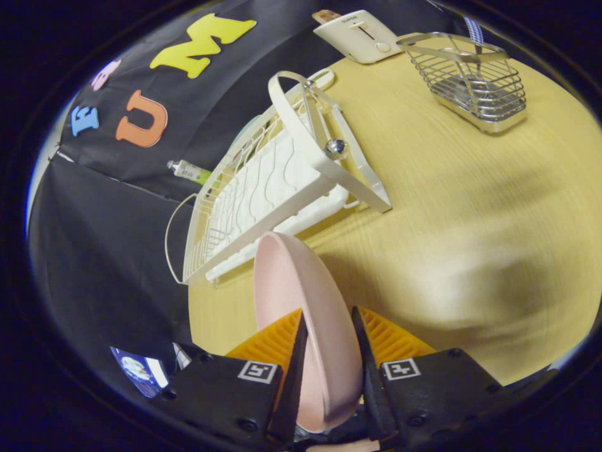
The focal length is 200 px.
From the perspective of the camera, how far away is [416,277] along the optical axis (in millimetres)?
130

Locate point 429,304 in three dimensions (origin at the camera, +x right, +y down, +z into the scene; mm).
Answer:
(91, 66, 114)

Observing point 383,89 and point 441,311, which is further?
point 383,89

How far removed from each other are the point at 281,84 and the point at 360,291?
0.763 meters

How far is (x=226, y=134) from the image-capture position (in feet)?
2.397

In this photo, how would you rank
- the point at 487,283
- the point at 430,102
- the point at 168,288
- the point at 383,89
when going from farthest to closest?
the point at 168,288, the point at 383,89, the point at 430,102, the point at 487,283

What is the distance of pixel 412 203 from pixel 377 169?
0.212 feet

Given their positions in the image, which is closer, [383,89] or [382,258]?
[382,258]

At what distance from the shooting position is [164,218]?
90.3cm

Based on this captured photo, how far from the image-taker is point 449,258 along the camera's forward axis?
0.114 m

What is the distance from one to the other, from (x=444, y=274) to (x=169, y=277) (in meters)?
1.119

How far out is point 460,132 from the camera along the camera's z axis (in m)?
0.126

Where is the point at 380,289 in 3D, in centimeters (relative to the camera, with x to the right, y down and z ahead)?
(6.5, 6.1, 15.2)

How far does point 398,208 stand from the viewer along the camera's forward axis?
16.4cm

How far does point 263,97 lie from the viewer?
23.56 inches

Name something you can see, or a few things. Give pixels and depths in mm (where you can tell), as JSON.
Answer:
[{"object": "basket", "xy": [470, 78]}, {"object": "plate", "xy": [298, 295]}, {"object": "table", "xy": [486, 207], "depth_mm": 99}, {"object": "toaster", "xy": [360, 34]}, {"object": "rack", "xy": [273, 182]}]

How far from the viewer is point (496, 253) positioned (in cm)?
8.5

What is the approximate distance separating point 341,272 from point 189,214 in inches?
42.03
